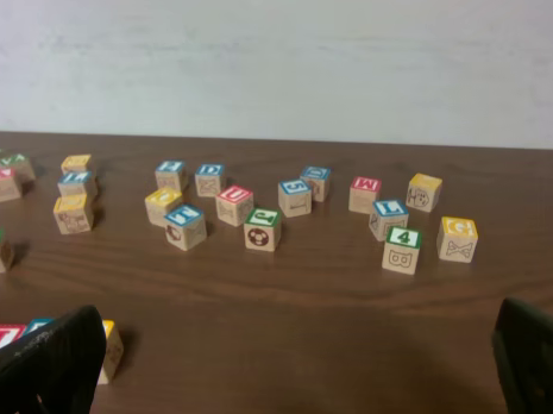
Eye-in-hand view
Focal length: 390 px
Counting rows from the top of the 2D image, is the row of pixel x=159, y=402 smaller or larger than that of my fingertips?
larger
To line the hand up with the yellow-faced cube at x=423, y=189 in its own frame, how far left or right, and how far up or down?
right by 0.148 metres, then down by 0.102 metres
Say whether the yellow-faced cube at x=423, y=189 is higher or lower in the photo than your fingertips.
higher
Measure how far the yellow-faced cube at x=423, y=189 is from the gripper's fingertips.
roughly 0.378 metres
